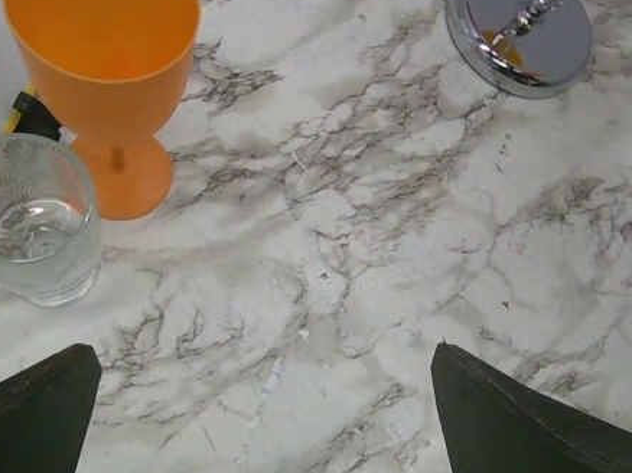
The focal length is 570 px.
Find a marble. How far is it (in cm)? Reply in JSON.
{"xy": [370, 206], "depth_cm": 44.8}
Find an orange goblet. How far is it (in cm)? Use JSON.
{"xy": [101, 5], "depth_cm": 28.9}
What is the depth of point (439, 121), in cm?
48.7
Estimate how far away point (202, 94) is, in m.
0.437
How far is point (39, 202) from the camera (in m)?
0.342
